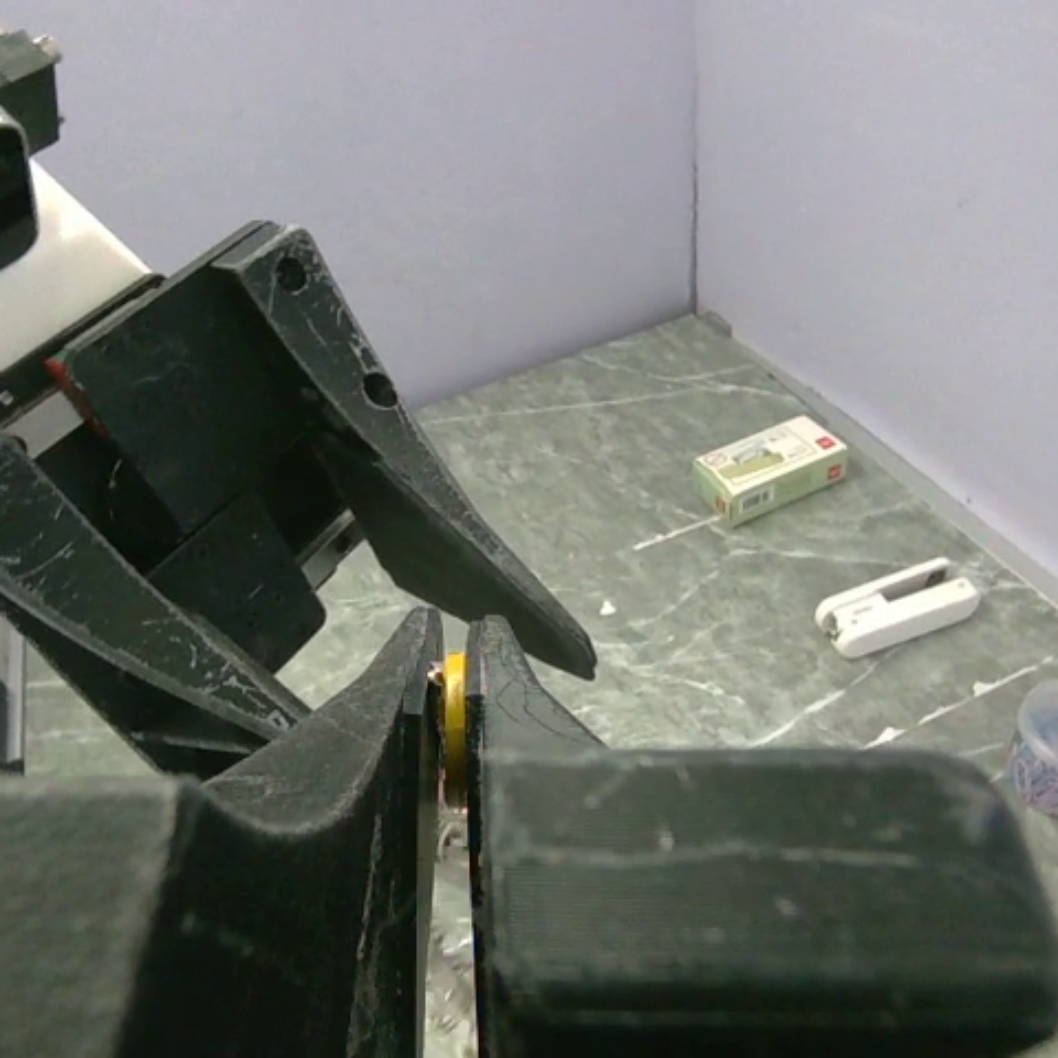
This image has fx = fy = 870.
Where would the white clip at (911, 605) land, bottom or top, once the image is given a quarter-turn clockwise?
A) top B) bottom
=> B
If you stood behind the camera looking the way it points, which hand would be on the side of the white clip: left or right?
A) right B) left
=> A
